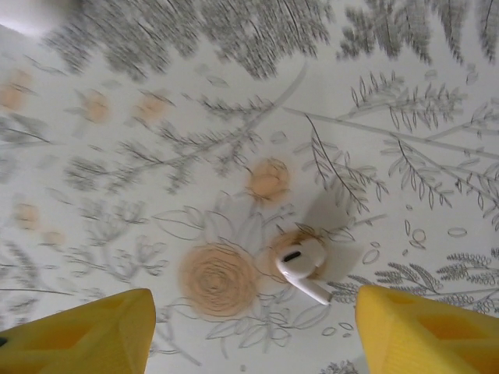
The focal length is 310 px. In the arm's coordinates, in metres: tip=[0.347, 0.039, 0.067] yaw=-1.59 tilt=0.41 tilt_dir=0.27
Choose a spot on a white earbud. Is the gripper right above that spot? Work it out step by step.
White earbud: pixel (299, 261)
Spot straight below the gripper: (267, 254)
Error right in the picture ≈ 0.014 m
Error up in the picture ≈ 0.000 m
Picture right, in the arm's axes = (cos(yaw), sin(yaw)) = (cos(-1.59), sin(-1.59)) = (-0.019, -1.000)
Picture up, in the arm's axes = (-sin(yaw), cos(yaw)) = (1.000, -0.019)
Move = error right × picture right + error up × picture up = 0.014 × (-0.019, -1.000) + 0.000 × (1.000, -0.019) = (0.000, -0.014) m
Target = tip + move = (0.347, 0.039) + (0.000, -0.014) = (0.347, 0.025) m
Distance to move = √(0.000² + (-0.014)²) = 0.014 m
Lined up (within 0.02 m)? 0.014 < 0.02, so yes
